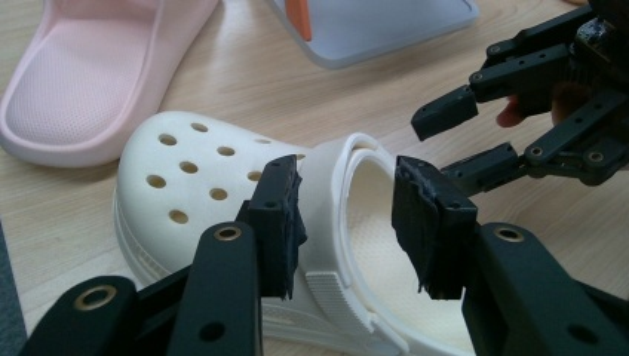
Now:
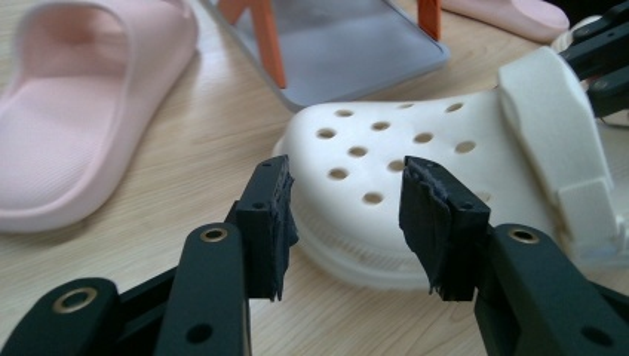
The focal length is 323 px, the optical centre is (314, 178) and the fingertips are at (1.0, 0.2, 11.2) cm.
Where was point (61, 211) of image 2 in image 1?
[96, 150]
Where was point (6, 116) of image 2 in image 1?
[39, 57]
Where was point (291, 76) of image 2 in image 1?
[317, 29]
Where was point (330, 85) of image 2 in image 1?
[352, 40]
